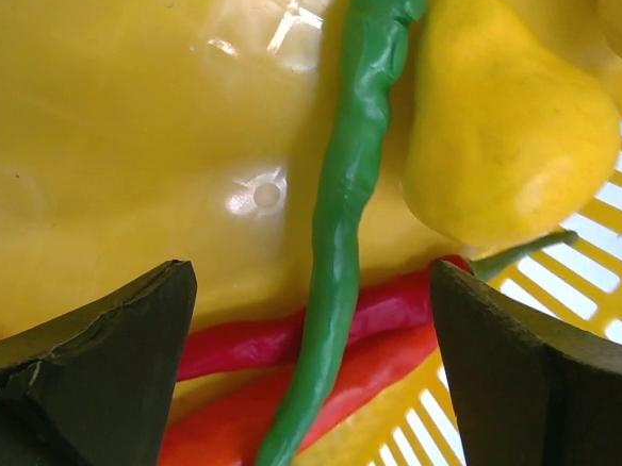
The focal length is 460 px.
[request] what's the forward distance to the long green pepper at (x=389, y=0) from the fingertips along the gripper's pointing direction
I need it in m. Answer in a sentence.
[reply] Counting only the direction the gripper points, the long green pepper at (x=389, y=0) is ahead of the jaw tips by 0.071 m.
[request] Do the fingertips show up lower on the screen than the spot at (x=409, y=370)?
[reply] No.
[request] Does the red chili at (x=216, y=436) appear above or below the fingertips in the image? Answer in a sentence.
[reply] In the image, the red chili at (x=216, y=436) is below the fingertips.
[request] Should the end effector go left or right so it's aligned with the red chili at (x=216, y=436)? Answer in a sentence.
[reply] Relative to the end effector, the red chili at (x=216, y=436) falls on the left.
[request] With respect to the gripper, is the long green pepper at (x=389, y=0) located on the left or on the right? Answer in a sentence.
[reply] To reach the long green pepper at (x=389, y=0), the hand has to go right.
